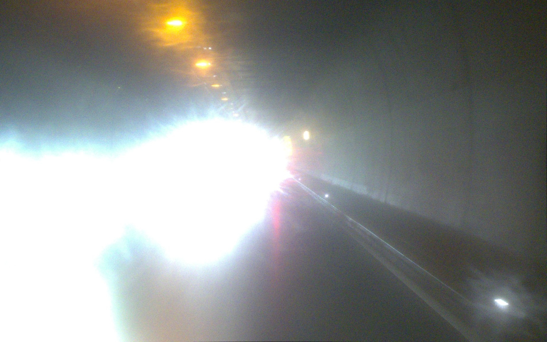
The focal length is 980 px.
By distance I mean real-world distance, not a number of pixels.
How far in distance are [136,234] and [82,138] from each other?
1710 mm

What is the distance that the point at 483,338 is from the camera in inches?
325

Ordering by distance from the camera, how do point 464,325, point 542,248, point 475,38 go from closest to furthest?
point 464,325 → point 542,248 → point 475,38

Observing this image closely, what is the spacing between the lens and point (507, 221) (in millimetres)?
13527

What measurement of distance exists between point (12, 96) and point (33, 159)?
38.8 ft

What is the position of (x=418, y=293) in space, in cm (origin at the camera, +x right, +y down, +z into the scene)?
(167, 143, 1111)

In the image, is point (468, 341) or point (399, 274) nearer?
point (468, 341)

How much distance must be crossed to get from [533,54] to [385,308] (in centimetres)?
436

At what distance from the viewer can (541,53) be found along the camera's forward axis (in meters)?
12.4

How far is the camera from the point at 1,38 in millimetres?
23671

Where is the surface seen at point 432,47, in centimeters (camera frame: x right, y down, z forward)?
(328, -242, 1984)

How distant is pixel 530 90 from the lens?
43.0 feet

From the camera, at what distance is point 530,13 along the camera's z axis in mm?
12454

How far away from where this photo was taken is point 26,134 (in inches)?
591

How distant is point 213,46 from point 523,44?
1841cm

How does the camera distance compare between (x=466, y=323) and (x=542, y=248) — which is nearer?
(x=466, y=323)

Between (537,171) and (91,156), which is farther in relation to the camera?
(91,156)

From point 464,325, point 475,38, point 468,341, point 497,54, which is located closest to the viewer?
point 468,341

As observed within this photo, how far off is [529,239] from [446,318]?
360 centimetres

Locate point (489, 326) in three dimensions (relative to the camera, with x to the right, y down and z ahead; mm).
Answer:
(1903, 1377, 8519)

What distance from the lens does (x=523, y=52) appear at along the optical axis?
43.7ft

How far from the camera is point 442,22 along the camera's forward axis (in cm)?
1826

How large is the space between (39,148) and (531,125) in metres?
7.34
